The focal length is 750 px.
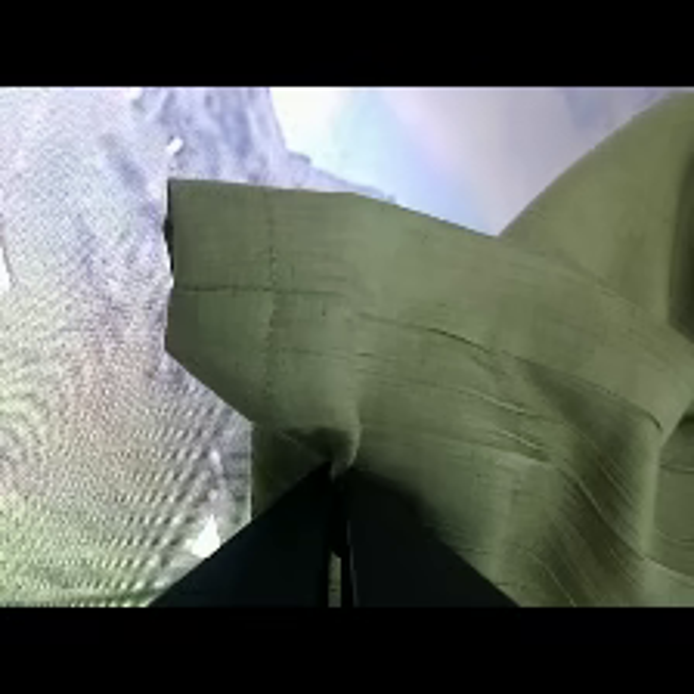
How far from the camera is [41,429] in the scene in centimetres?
15.6

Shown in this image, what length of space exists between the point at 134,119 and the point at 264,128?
0.104 ft

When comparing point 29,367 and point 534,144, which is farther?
point 534,144

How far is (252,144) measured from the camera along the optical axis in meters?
0.170

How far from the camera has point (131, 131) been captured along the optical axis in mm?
152

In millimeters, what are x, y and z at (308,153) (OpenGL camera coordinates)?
(-4, 50, -180)

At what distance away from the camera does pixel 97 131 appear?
148 millimetres

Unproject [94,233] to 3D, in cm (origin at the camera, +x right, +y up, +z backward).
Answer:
(-4.7, 2.6, -15.2)

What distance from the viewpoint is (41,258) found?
14.8 cm

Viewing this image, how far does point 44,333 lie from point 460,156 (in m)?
0.124

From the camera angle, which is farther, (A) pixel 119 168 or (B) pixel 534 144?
(B) pixel 534 144

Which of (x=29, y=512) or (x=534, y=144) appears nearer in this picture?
(x=29, y=512)

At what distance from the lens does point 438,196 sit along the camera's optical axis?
209 millimetres

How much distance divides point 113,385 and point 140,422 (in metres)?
0.012

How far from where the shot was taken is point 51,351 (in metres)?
0.153

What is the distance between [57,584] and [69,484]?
0.023m

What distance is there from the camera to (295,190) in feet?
0.551

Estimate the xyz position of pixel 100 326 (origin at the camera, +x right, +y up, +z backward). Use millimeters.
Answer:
(-47, 7, -158)

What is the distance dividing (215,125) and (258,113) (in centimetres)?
1.2

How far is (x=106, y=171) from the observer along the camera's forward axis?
0.151 metres

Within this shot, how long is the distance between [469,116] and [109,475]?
137mm
